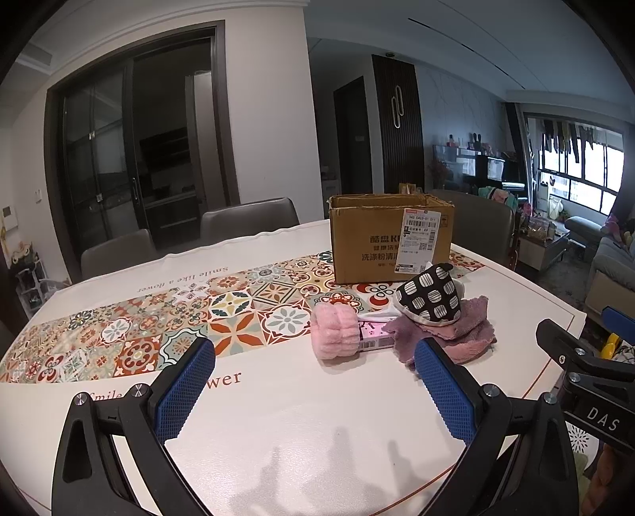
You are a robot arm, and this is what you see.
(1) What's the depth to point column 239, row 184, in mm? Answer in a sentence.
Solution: Point column 239, row 184 has a depth from the camera of 1453 mm.
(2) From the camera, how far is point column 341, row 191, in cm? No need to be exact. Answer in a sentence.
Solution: Relative to the camera, point column 341, row 191 sits at a depth of 370 cm.
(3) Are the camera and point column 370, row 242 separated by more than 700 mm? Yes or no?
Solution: No
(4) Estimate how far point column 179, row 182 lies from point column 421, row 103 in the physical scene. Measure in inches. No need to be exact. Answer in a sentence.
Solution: distance from point column 421, row 103 to point column 179, row 182 is roughly 137 in
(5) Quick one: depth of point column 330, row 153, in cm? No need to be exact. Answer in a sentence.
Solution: Relative to the camera, point column 330, row 153 sits at a depth of 366 cm.
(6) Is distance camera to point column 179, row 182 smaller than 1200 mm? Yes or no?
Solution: No
